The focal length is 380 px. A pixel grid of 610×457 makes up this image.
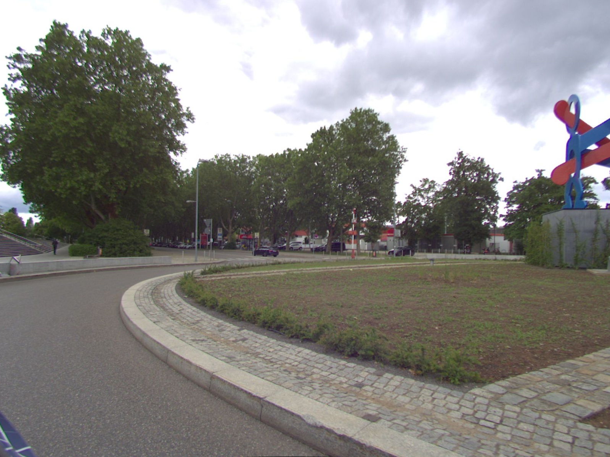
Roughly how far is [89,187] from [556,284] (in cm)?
3581

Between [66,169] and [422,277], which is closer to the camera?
[422,277]

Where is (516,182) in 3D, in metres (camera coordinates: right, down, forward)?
(30.37, -6.39, 55.54)

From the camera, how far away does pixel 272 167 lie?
7596 cm

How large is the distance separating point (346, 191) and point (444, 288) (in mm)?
43546

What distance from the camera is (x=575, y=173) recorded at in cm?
1676

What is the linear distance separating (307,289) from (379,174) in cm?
4295

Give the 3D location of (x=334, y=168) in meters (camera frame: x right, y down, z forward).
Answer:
(4.41, -8.54, 55.92)

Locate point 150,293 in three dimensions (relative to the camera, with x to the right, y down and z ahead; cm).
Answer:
(-434, 178, 1058)

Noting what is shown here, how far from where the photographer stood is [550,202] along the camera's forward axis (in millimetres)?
55508

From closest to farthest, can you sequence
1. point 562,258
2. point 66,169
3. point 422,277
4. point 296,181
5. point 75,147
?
point 422,277, point 562,258, point 75,147, point 66,169, point 296,181

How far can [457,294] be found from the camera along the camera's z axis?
888cm

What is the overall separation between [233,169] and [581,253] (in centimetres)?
6898

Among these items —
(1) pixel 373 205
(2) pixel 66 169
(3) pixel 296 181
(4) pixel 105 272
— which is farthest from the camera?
(3) pixel 296 181

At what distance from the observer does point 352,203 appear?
166ft

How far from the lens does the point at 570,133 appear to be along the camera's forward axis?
17031mm

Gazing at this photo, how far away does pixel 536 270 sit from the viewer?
15.6m

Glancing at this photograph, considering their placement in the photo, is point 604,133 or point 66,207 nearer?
point 604,133

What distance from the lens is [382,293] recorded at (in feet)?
30.3

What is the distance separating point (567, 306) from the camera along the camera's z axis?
7.51 m

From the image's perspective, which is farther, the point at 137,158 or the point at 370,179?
the point at 370,179

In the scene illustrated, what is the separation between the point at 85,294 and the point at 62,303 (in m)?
1.97

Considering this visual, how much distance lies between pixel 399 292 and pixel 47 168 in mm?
37642
